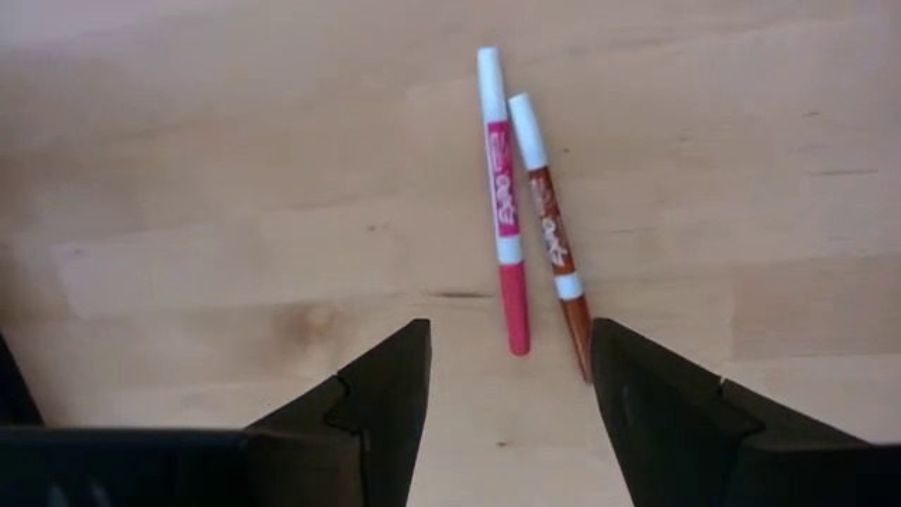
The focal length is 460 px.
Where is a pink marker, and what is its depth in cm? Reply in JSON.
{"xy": [496, 117], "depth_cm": 18.3}
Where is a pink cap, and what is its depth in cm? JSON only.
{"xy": [514, 297], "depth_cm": 20.4}
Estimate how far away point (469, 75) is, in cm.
18.7
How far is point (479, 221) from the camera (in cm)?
20.5
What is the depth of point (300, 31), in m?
0.188
